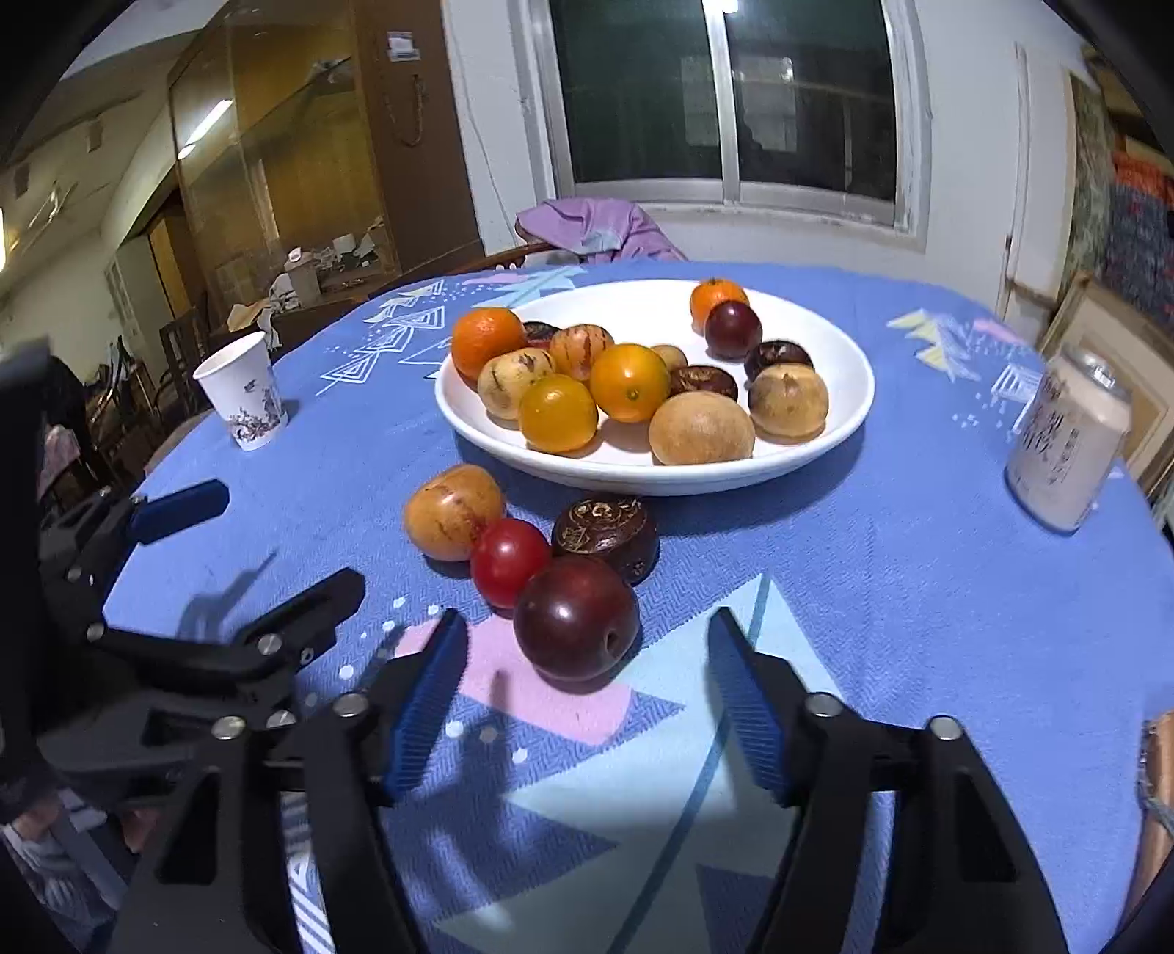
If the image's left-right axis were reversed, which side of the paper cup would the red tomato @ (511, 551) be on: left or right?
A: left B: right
A
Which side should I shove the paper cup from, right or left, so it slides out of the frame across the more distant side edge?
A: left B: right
A
